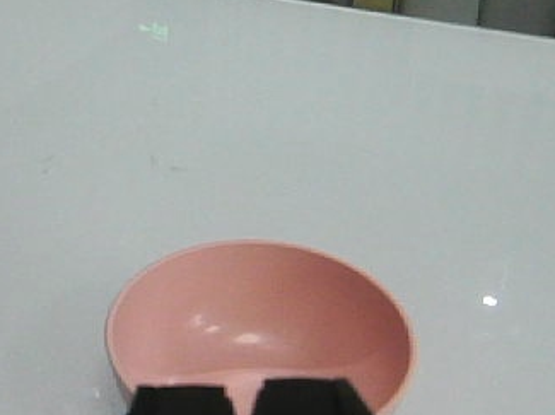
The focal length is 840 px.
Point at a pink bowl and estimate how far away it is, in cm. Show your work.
Pixel: (234, 315)
Opposite edges: (108, 347), (406, 321)
Size in pixels = sqrt((406 - 108)^2 + (347 - 321)^2) = 299 px
Physical size ≈ 13.3 cm
Distance from the camera = focal length * physical size / size in pixels = 840 * 13.3 / 299 = 37.4 cm
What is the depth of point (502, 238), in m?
0.54
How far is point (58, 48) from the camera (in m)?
0.78
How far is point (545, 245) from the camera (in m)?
0.54
